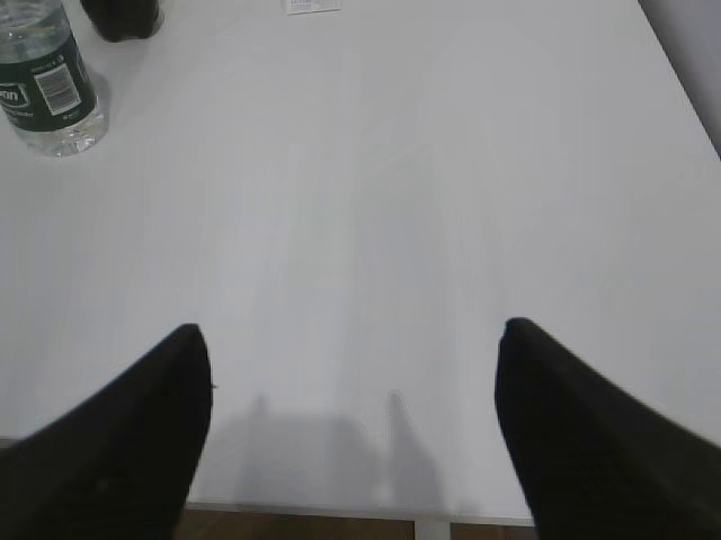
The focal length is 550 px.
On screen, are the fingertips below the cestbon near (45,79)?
yes
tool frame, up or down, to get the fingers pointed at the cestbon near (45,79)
up
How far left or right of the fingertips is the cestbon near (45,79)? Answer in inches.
left: 6.8
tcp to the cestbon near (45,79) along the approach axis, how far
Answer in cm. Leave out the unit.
23.6
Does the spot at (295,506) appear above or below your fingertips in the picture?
below
